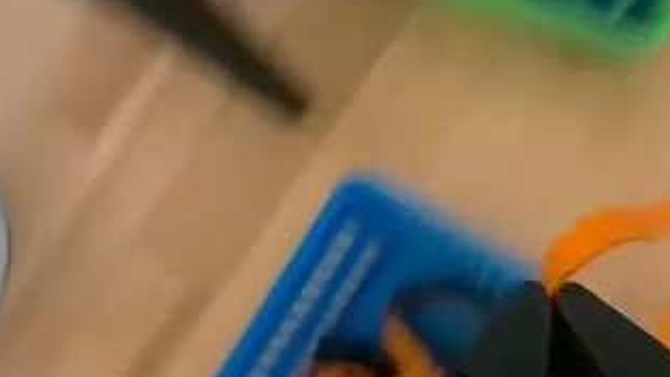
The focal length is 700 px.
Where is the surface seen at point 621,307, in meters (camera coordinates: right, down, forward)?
(0.113, 0.047, 0.257)

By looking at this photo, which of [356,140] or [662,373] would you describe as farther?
[356,140]

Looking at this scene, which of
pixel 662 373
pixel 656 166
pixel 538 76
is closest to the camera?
pixel 662 373

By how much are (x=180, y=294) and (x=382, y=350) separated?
3.79 inches

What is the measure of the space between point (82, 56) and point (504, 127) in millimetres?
203

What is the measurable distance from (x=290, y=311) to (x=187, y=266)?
0.276 ft

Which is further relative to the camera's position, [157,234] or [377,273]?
[157,234]

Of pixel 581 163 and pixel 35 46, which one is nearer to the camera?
pixel 581 163

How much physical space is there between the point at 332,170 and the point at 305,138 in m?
0.020

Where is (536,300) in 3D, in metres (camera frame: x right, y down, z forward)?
(0.028, 0.016, 0.092)

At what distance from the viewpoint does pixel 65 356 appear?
326 mm

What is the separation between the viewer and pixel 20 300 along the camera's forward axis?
13.33 inches

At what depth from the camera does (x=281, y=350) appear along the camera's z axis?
25.9 cm

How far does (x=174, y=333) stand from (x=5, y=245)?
91mm

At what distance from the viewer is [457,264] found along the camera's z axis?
251mm

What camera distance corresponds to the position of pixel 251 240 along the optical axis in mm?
311

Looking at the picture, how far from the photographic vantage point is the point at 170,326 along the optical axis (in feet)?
1.032

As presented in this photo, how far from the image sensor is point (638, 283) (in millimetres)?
257

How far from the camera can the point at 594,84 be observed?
0.915 ft

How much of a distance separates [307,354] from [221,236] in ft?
0.231

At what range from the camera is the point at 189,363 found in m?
0.308

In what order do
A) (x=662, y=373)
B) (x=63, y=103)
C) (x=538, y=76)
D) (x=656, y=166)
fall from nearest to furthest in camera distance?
(x=662, y=373) → (x=656, y=166) → (x=538, y=76) → (x=63, y=103)

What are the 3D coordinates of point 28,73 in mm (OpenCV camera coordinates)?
(-141, -54, 363)
